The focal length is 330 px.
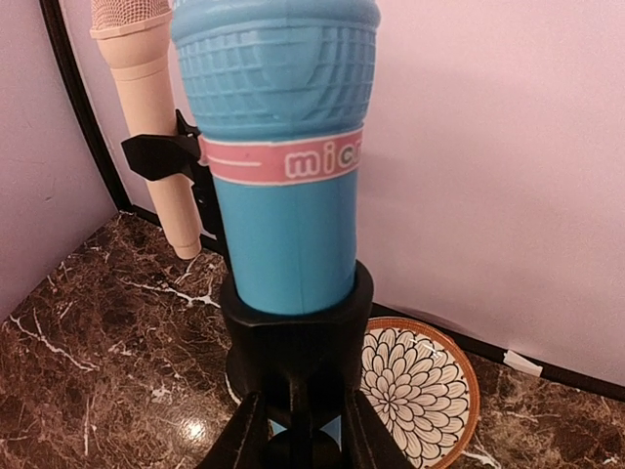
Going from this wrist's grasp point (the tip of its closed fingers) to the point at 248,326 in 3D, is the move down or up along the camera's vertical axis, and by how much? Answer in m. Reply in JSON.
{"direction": "up", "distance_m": 0.029}

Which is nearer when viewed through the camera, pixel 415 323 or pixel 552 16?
pixel 552 16

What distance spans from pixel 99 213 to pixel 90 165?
11.7cm

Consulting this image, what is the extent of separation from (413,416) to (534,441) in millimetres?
167

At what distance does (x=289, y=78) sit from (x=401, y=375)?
0.396 m

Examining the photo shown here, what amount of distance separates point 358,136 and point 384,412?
363mm

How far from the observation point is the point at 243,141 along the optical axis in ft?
0.191

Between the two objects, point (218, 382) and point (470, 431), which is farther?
point (218, 382)

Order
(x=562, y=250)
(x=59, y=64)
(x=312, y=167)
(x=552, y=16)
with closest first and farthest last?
(x=312, y=167) → (x=552, y=16) → (x=562, y=250) → (x=59, y=64)

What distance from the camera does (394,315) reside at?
46.0 cm

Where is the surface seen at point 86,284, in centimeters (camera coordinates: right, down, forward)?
(-40.1, 9.1, 52.5)

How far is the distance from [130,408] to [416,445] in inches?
14.05

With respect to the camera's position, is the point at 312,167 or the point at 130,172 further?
the point at 130,172

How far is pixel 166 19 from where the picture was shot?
14.6 centimetres

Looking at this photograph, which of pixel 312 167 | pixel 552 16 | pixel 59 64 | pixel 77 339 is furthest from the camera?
pixel 59 64

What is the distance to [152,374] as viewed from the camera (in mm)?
399

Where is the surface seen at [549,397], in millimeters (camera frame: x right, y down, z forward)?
(322, 211, 320)

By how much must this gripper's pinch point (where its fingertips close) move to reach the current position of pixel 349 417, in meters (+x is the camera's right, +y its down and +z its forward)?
(0.011, -0.005, -0.016)

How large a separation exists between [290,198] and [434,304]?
1.323ft

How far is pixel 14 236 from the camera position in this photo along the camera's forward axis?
498mm

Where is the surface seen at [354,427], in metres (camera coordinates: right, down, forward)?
(0.012, 0.047, 0.073)

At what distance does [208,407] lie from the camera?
1.200ft

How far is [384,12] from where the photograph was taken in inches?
8.93

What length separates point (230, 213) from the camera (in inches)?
2.82

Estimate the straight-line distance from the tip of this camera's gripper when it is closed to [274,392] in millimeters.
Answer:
14

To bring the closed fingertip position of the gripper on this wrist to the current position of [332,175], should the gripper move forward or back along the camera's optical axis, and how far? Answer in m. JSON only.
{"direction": "back", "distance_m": 0.028}

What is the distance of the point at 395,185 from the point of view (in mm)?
333
